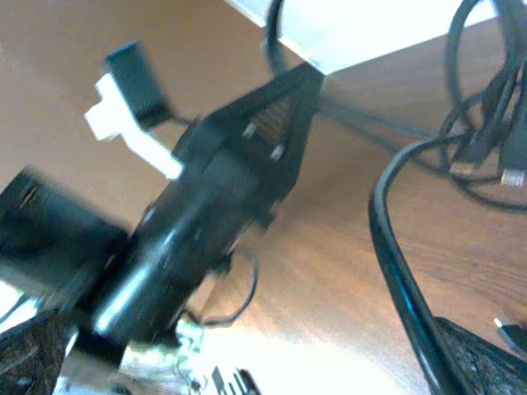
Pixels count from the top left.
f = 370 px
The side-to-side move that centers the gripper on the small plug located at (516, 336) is 10 in right.
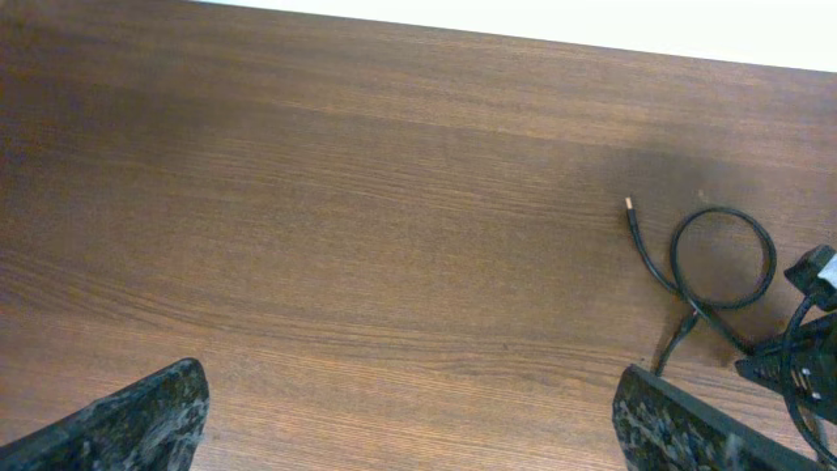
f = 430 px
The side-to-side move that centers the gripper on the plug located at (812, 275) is 12 in right.
